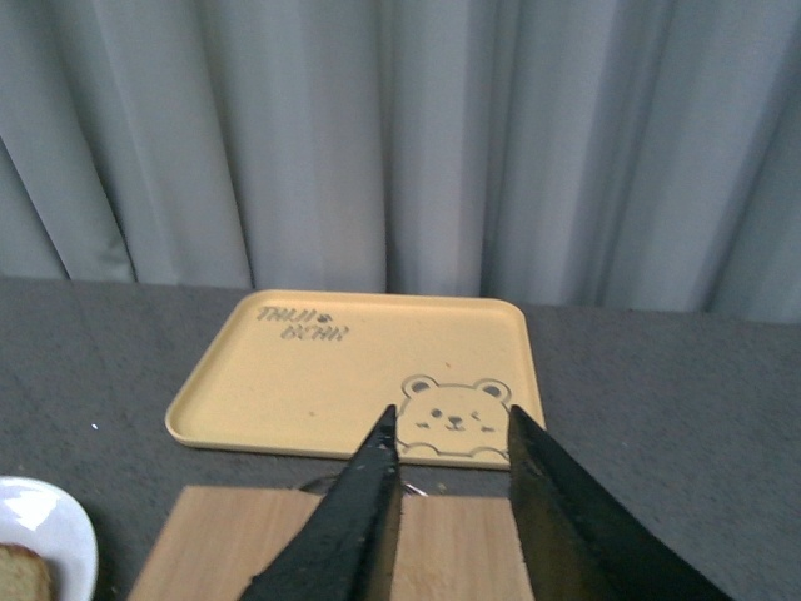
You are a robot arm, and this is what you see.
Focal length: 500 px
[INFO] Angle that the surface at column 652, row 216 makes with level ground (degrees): 88
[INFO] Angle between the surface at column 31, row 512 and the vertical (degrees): 69
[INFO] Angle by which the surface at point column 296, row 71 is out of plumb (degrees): 4
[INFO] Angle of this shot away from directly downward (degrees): 59
